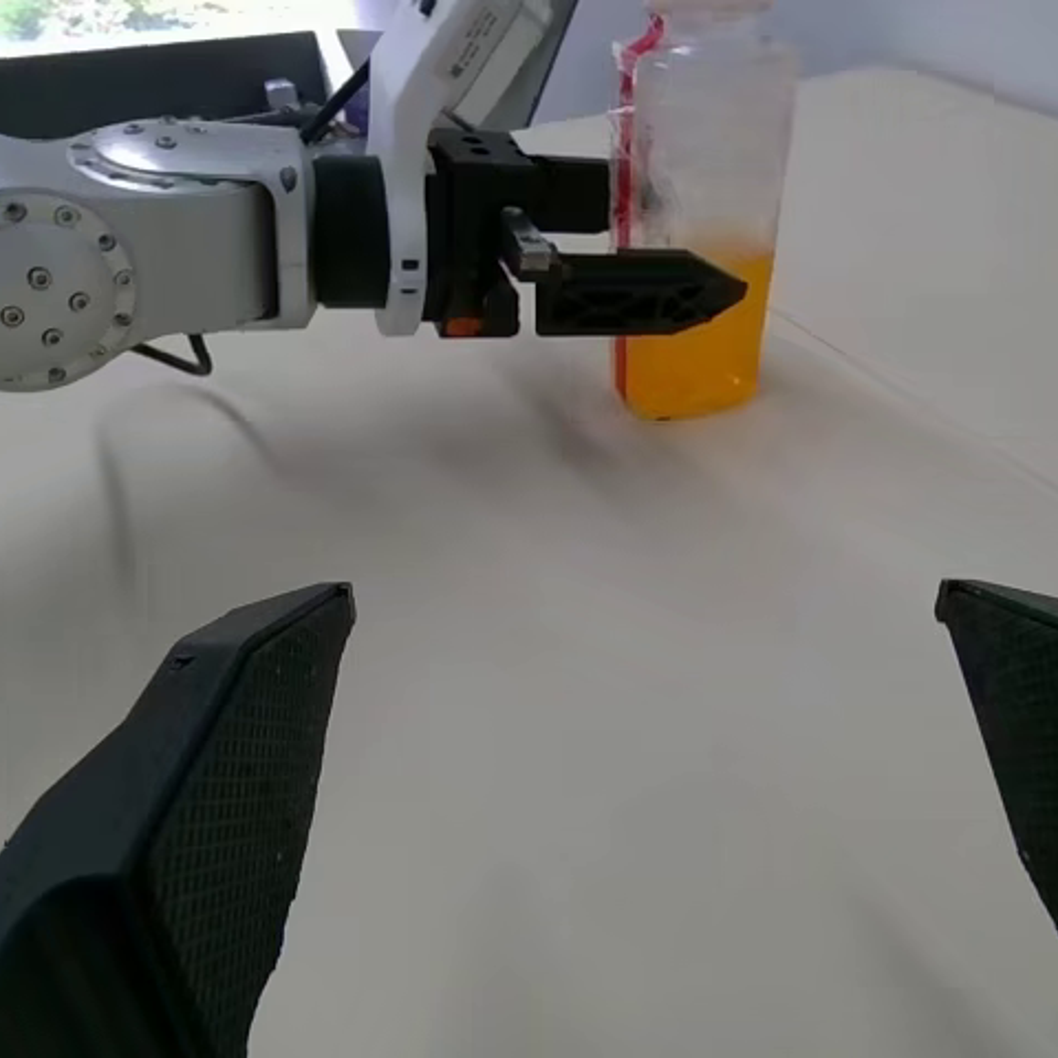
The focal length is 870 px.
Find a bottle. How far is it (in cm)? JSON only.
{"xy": [706, 78], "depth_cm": 27.8}
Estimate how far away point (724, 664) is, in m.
0.272
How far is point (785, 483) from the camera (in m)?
0.335
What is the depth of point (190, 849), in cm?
6.2
